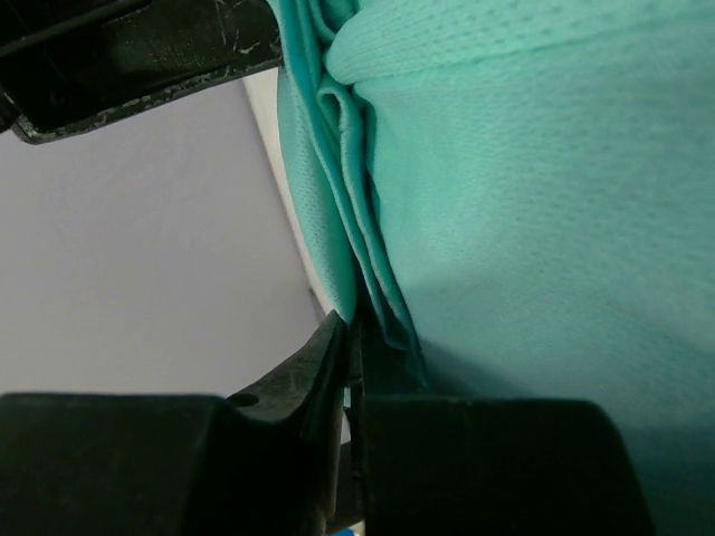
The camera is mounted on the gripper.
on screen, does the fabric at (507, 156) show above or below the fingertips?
above
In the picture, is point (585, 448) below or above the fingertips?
below
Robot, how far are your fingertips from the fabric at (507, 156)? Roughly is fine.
10cm
